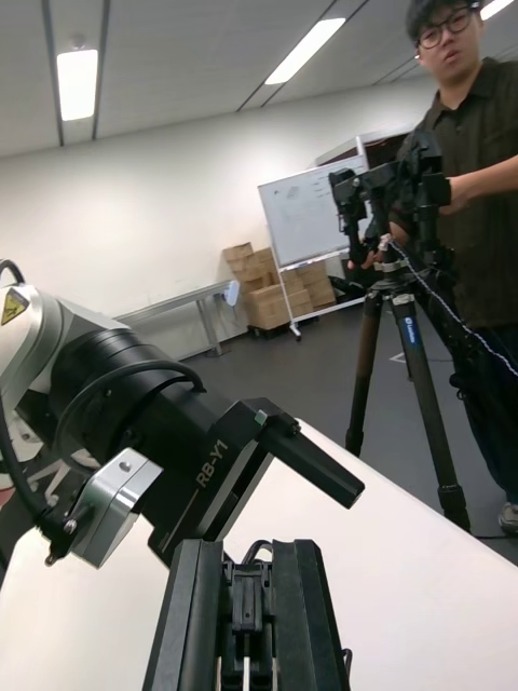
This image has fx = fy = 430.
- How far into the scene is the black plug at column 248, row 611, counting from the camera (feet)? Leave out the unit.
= 0.3
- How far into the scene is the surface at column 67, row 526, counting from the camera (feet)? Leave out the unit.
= 0.6
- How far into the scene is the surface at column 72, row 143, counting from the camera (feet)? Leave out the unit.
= 16.1
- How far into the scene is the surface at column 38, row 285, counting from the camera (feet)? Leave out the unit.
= 16.0
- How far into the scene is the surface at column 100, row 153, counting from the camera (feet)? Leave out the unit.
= 16.5
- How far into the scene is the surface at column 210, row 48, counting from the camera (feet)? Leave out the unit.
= 12.4
